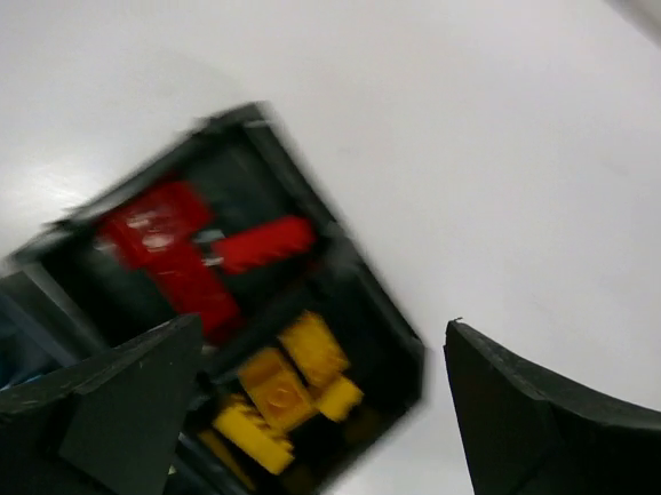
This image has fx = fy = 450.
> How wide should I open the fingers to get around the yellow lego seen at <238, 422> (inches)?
1.0 in
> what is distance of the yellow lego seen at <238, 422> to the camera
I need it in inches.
12.8 in
